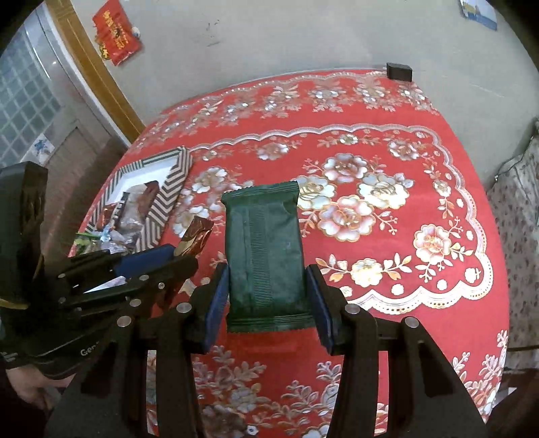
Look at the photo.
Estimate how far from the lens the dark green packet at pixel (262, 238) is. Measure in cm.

12.2

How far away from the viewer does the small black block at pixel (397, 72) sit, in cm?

33.7

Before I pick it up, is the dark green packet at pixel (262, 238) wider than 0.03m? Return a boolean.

True

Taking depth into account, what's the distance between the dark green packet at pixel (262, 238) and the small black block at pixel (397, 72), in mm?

543

